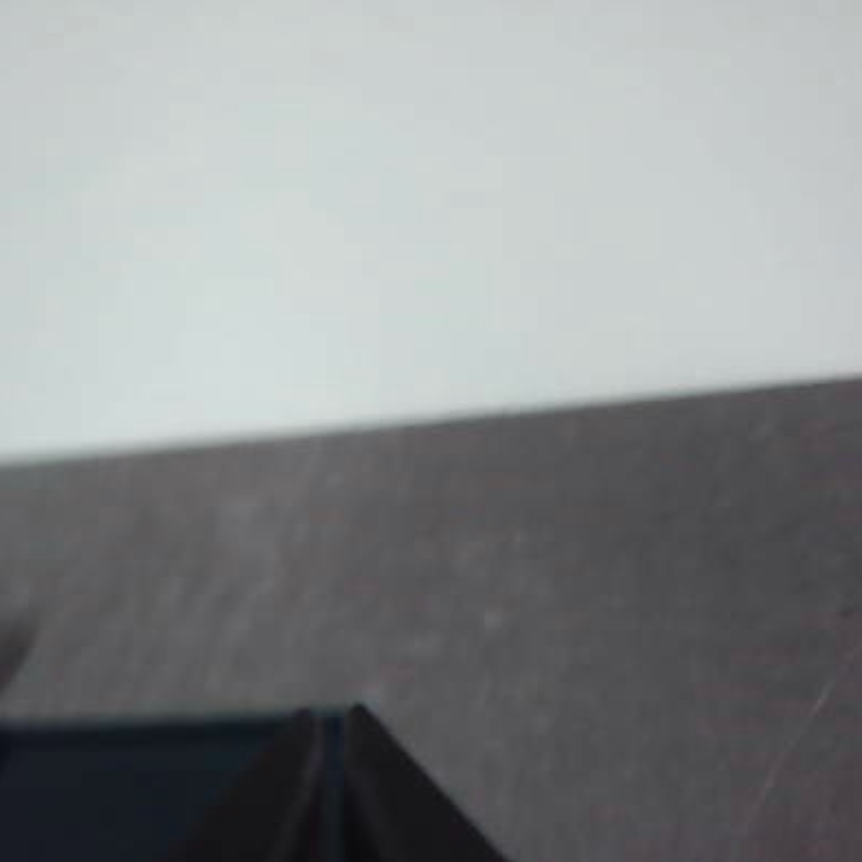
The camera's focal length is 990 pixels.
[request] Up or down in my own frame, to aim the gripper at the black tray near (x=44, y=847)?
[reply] Down.
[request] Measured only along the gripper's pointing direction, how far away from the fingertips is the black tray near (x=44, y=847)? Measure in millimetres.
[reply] Around 286 millimetres.
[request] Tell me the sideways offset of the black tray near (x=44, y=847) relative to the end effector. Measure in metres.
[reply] Left 0.137 metres.
